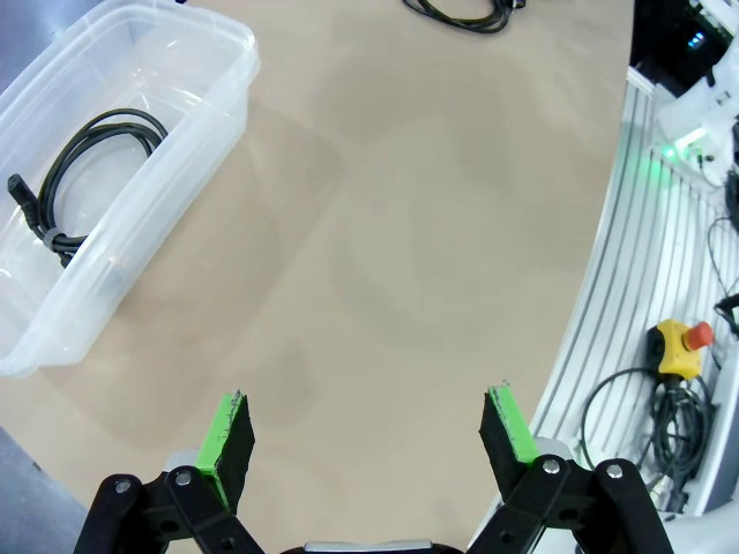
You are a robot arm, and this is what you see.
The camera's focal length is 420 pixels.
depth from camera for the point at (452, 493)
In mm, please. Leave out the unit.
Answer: 324
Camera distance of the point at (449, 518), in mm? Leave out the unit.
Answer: 317
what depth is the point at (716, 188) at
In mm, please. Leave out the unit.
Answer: 661
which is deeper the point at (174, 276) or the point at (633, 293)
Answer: point at (633, 293)
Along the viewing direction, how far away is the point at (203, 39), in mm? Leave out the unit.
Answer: 308
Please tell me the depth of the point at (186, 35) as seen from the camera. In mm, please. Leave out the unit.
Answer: 312
